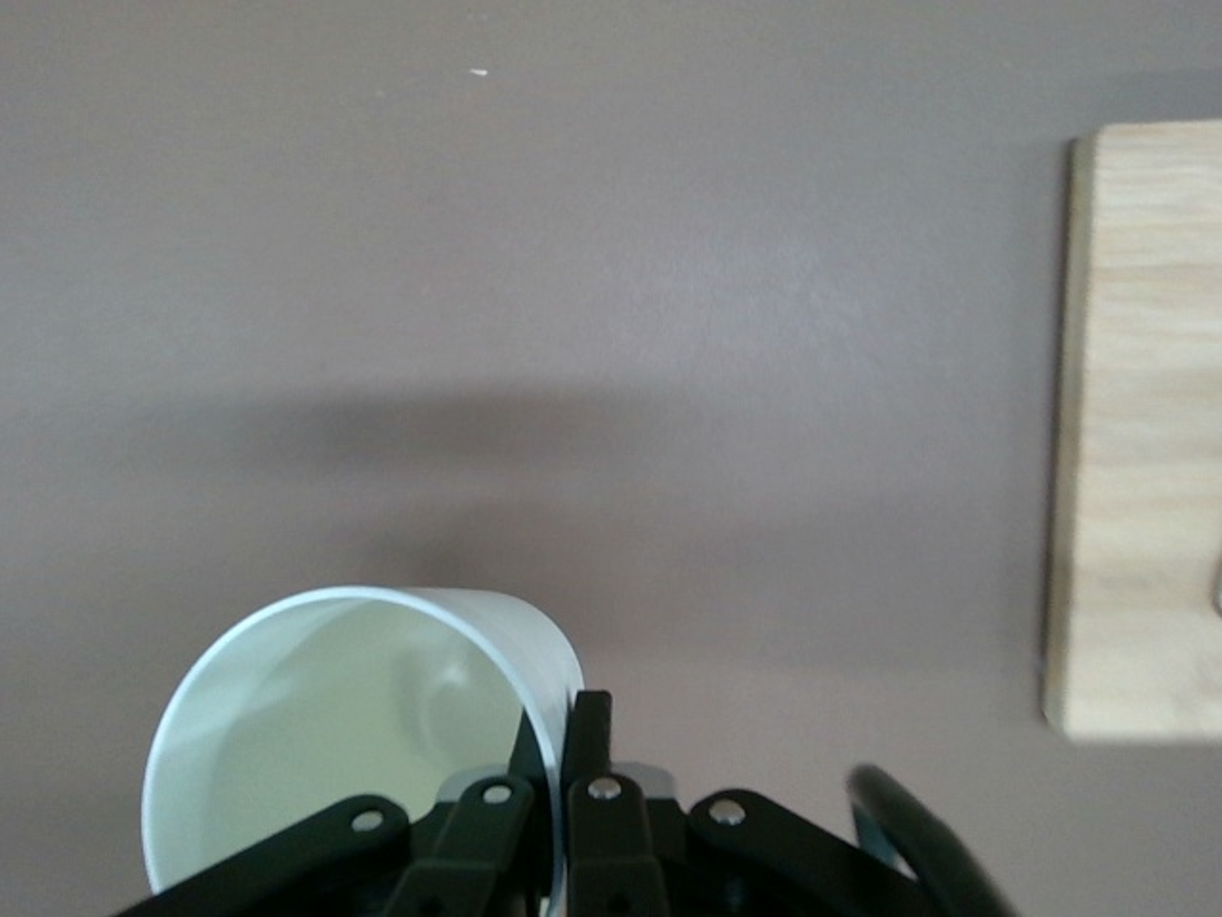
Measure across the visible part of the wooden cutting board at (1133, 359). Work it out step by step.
True size ≈ 23.8 cm
Edge pixels: (1133, 125), (1133, 740)
Size in pixels = 740 - 125 = 615 px
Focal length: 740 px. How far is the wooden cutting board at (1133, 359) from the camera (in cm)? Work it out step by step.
Depth = focal length · true size / size in pixels = 740 · 23.8 / 615 = 28.6 cm
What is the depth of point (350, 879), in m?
0.102
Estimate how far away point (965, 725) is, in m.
0.311
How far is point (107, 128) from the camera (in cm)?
28.6
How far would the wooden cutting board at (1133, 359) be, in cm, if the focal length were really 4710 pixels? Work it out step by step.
Depth = focal length · true size / size in pixels = 4710 · 23.8 / 615 = 182.3 cm
